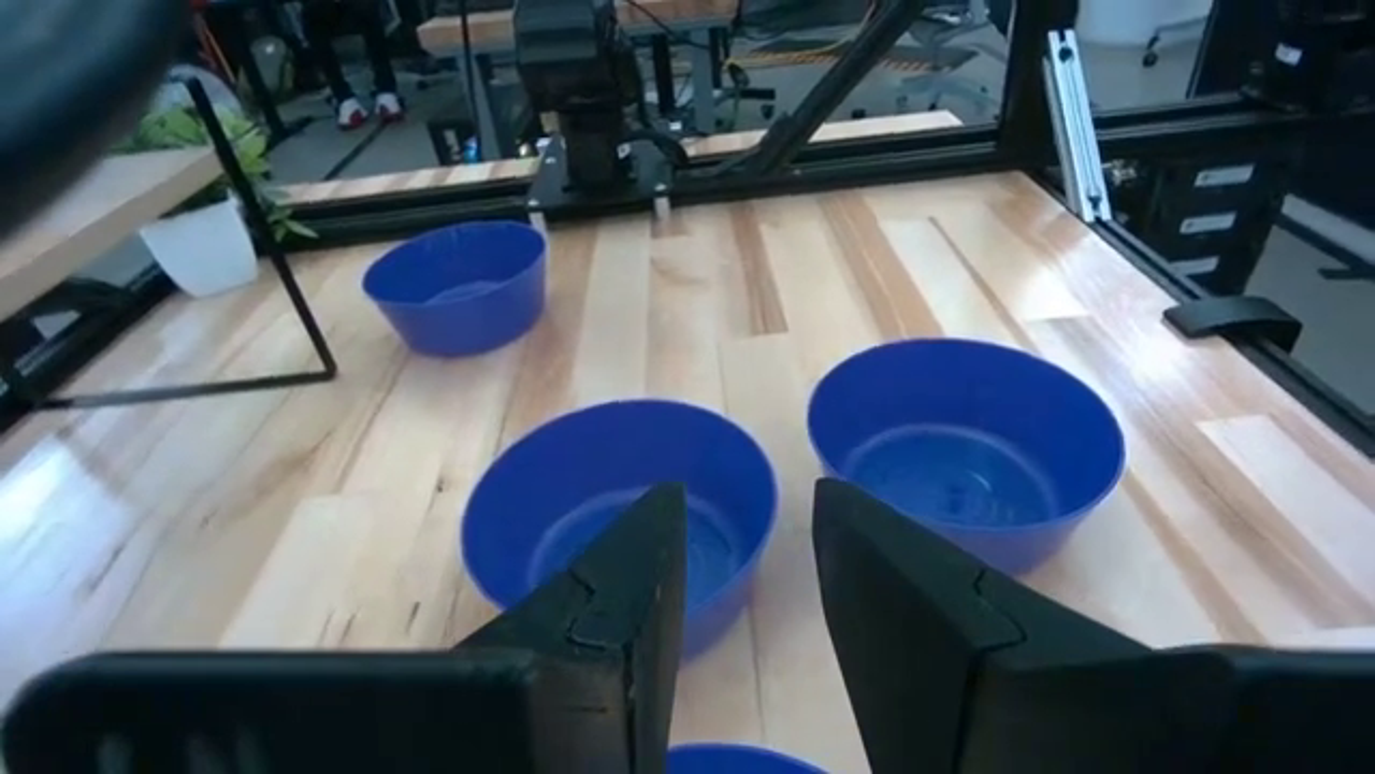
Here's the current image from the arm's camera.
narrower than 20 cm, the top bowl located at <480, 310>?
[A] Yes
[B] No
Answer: A
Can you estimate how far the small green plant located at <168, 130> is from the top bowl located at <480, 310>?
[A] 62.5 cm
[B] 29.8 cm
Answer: B
